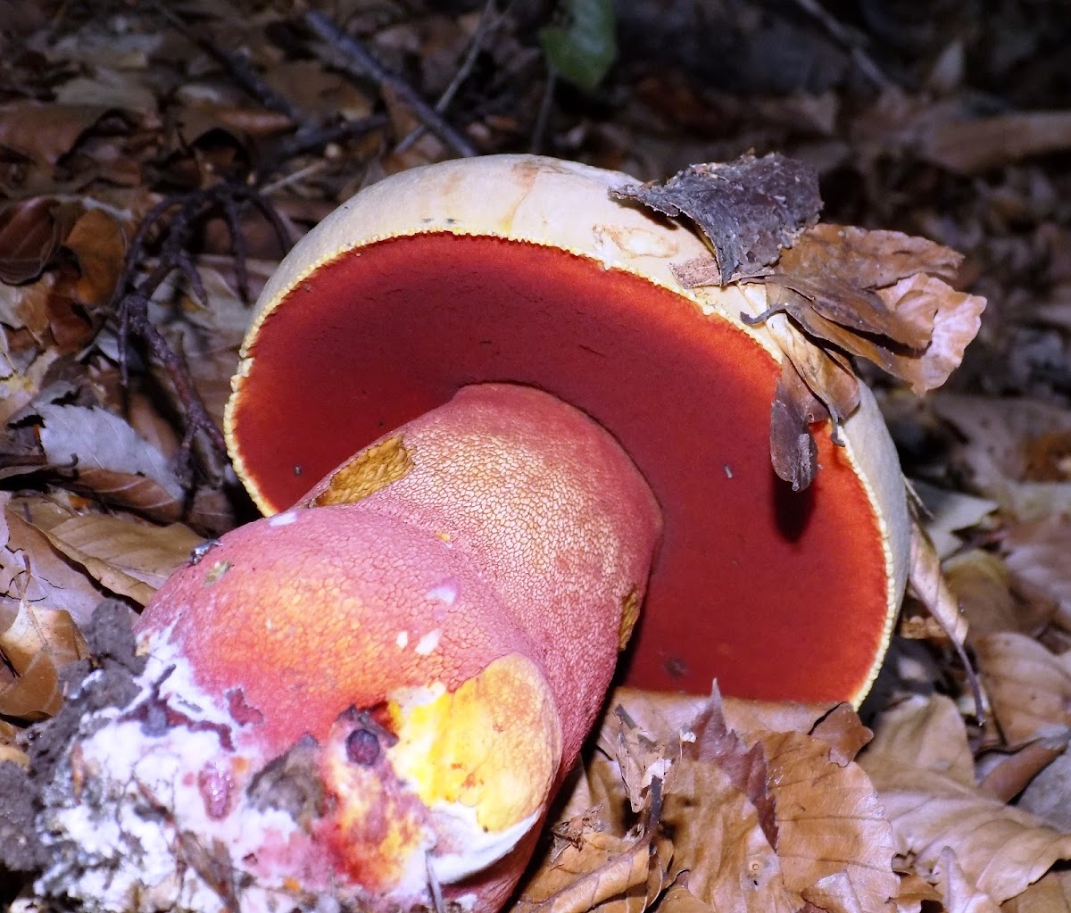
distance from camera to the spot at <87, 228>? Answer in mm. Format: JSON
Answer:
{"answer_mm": 390}
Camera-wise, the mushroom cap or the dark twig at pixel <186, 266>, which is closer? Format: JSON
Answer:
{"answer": "mushroom cap"}
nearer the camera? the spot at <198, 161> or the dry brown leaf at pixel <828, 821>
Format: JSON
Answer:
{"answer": "dry brown leaf at pixel <828, 821>"}
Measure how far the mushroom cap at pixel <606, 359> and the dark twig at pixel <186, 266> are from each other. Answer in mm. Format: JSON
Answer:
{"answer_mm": 117}
